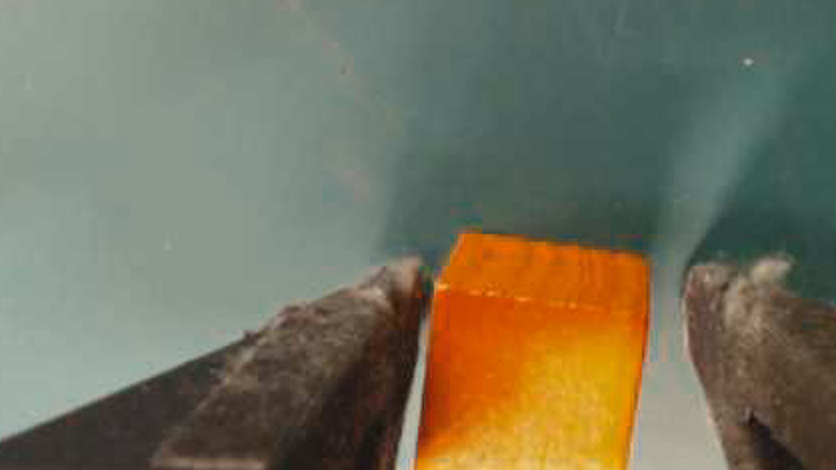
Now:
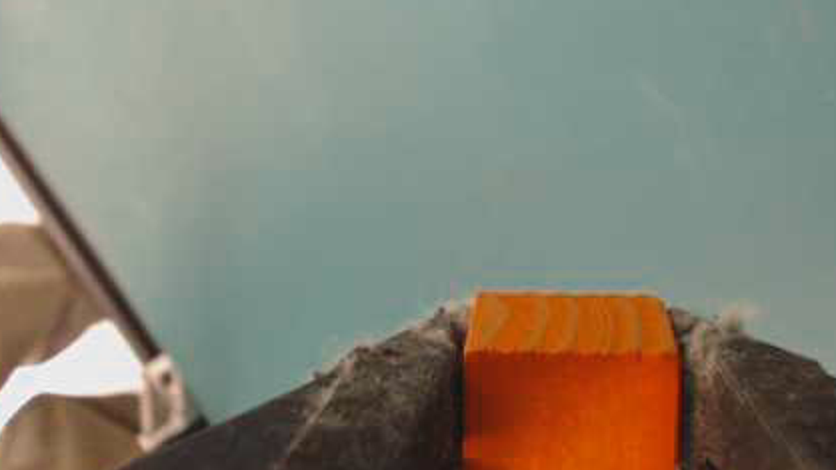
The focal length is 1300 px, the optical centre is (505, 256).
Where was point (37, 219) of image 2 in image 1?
out of view
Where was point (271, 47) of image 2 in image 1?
out of view
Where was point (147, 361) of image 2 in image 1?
out of view
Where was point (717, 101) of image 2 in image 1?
hidden
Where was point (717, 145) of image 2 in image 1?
hidden
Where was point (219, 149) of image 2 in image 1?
out of view
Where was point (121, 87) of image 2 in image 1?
out of view
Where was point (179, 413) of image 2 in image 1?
out of view
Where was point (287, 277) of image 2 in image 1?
out of view
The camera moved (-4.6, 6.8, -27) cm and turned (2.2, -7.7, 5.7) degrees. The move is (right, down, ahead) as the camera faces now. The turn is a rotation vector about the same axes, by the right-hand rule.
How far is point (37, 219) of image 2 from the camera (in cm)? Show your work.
Match in image 1: out of view, so can't triangulate
Depth ≈ 50.0 cm
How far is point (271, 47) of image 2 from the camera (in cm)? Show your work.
Match in image 1: out of view, so can't triangulate
Depth ≈ 46.9 cm
